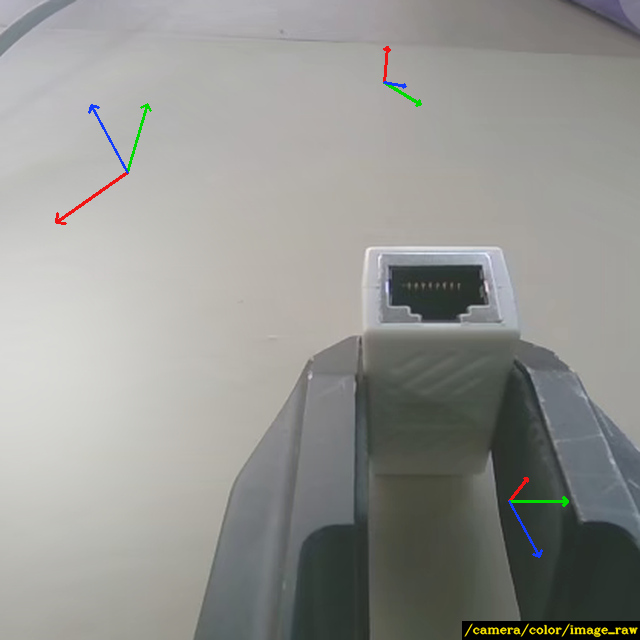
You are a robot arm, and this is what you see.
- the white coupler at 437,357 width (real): 0.020 meters
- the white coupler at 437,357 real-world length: 0.035 meters
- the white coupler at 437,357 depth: 0.081 meters
